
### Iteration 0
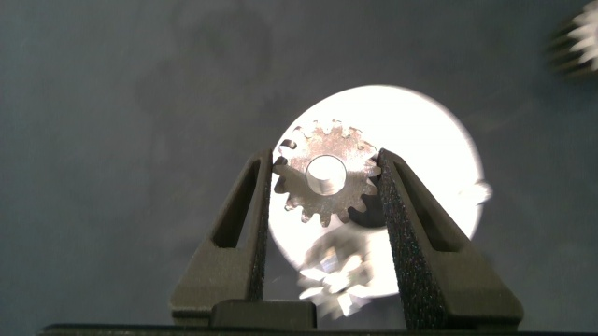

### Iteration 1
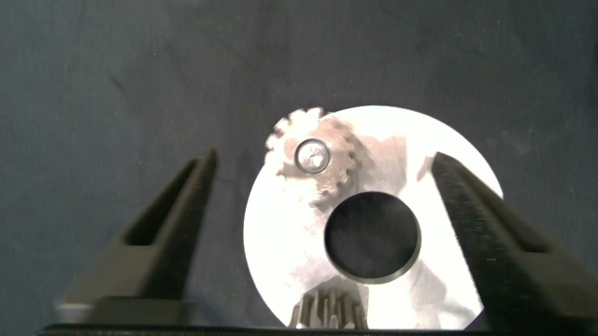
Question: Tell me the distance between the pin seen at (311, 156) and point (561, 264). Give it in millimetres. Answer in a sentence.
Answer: The real-world distance between the pin seen at (311, 156) and point (561, 264) is approximately 94 millimeters.

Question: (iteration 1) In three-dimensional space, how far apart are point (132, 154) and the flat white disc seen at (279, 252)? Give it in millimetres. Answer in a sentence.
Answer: Measured in 3D, the distance from point (132, 154) to the flat white disc seen at (279, 252) is 102 millimeters.

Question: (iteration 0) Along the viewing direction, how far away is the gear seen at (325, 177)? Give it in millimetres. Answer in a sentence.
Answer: The photo places the gear seen at (325, 177) at a depth of 117 millimeters.

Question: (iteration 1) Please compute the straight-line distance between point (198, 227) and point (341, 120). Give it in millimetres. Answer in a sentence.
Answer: The segment joining point (198, 227) and point (341, 120) has a length of 85 millimeters.

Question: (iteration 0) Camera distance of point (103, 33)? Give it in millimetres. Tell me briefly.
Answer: Point (103, 33) is at a depth of 212 millimeters.

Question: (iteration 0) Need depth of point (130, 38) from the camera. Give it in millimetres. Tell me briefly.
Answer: The camera's distance to point (130, 38) comes out to 211 millimeters.

